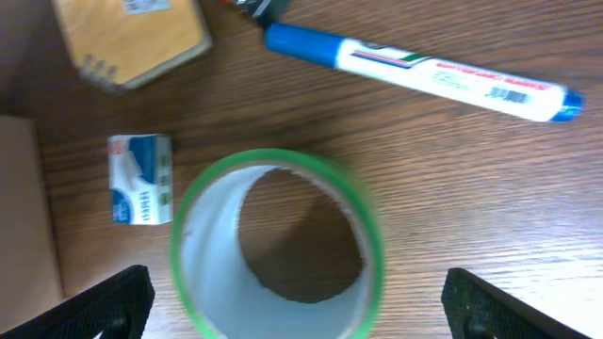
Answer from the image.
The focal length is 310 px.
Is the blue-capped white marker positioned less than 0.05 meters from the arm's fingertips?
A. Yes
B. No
B
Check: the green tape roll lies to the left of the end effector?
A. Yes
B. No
A
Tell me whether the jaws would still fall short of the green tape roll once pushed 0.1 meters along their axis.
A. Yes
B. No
B
